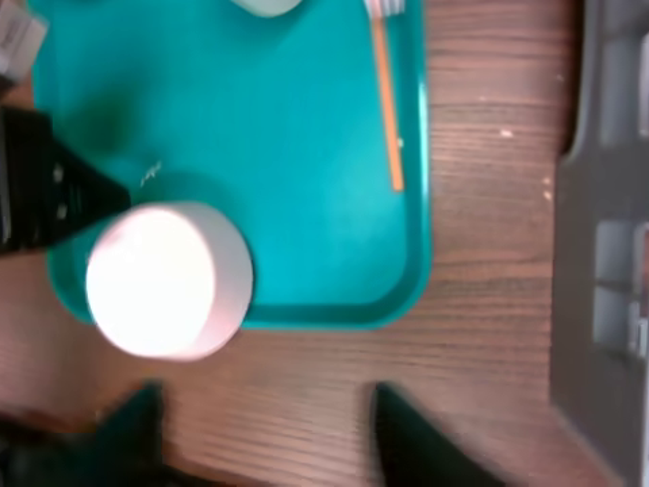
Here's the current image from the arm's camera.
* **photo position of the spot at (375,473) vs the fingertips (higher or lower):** lower
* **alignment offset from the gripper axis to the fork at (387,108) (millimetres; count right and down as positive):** [78, -31]
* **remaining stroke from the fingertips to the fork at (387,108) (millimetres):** 223
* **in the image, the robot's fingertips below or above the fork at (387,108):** below
